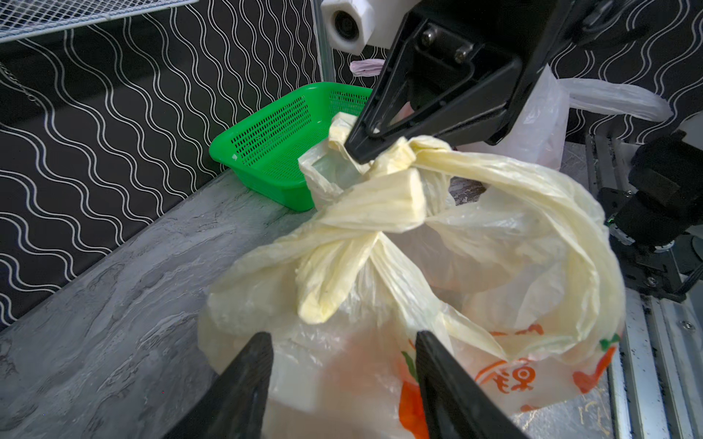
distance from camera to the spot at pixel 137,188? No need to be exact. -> It's about 49 cm away.
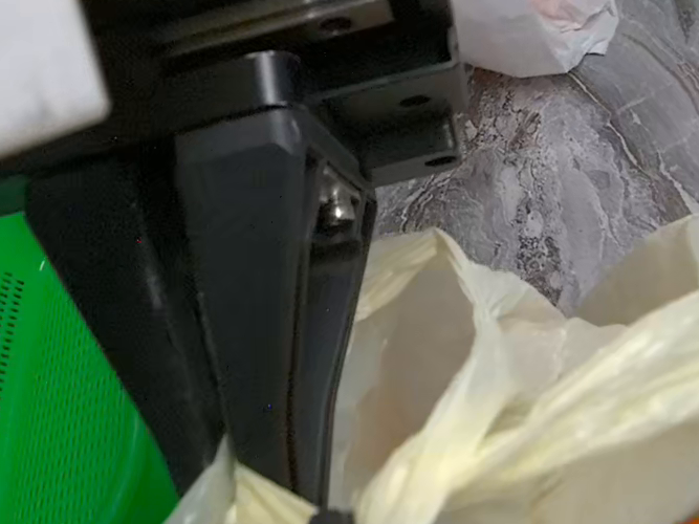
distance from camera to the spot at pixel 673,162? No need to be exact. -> It's about 40 cm away.
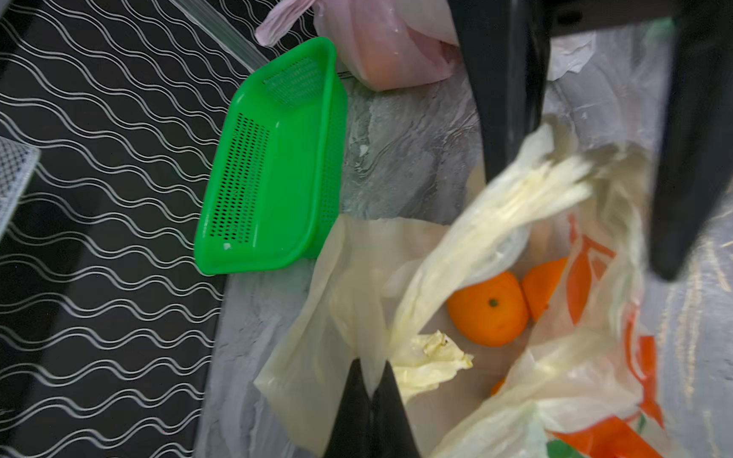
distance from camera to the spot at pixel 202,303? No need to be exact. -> It's about 57 cm away.
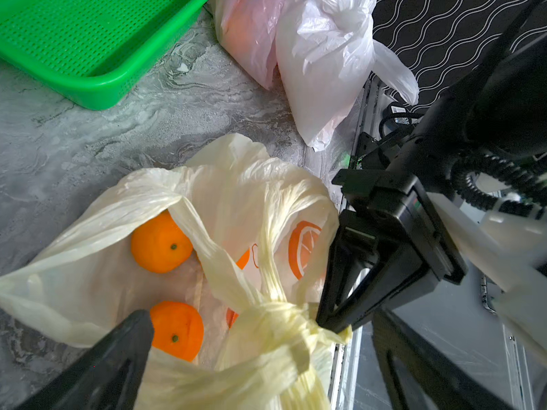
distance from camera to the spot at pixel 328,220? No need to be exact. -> It's about 20 cm away.
